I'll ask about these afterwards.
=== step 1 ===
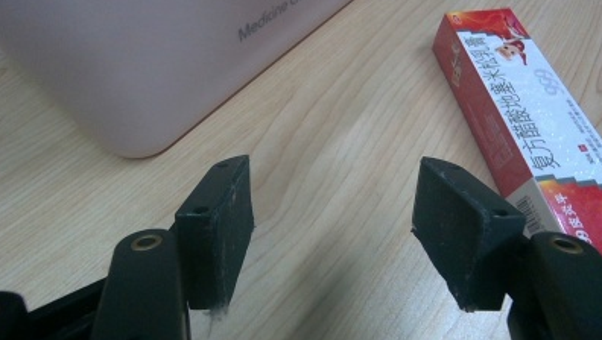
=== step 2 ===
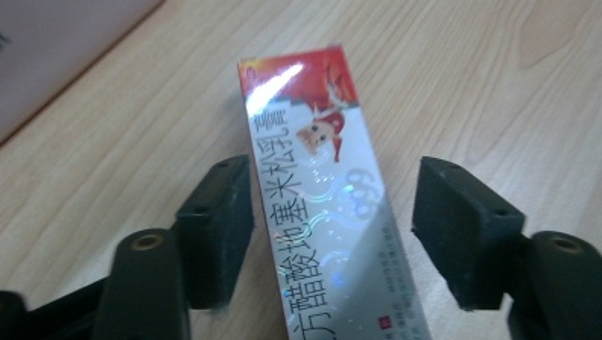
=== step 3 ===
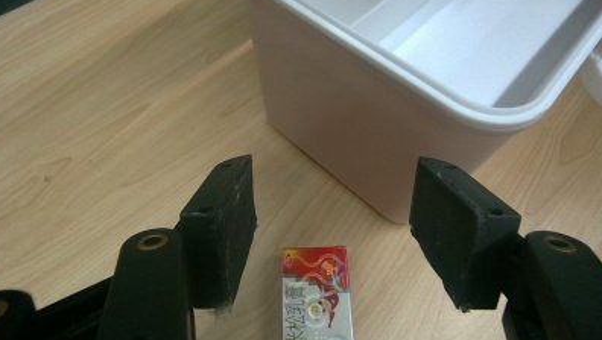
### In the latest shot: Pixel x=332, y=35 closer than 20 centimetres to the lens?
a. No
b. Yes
b

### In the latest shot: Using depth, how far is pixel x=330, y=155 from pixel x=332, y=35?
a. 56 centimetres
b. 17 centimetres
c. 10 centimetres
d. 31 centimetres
c

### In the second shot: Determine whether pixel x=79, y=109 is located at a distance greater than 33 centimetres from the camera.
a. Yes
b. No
b

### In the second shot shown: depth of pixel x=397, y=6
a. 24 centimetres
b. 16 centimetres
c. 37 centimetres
b

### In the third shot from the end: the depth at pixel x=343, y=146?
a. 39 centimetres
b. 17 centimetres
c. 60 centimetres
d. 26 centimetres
b

